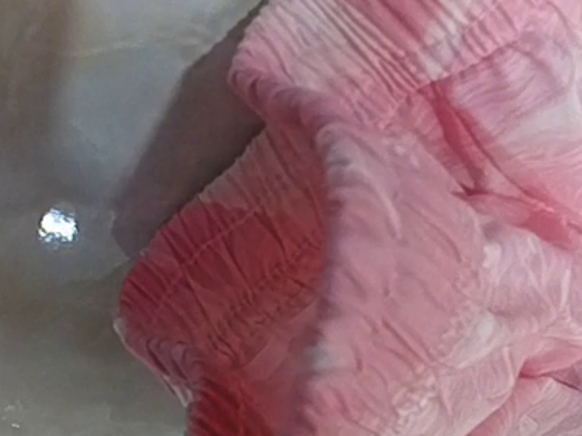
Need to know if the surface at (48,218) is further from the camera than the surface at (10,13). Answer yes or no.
Yes.
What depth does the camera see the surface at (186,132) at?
120 millimeters.
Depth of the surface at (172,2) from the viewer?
106 millimeters.
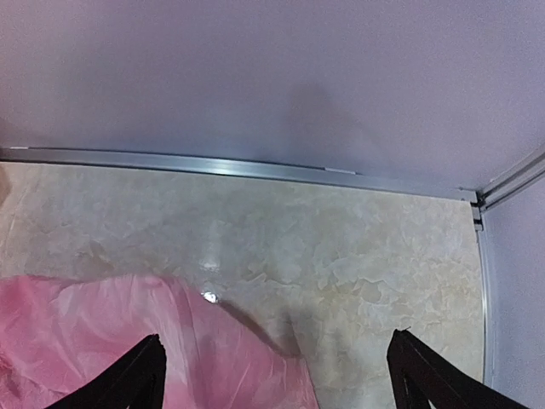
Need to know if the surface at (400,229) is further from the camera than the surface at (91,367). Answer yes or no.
Yes.
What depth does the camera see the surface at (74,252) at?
298 millimeters.
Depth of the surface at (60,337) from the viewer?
240 millimeters.
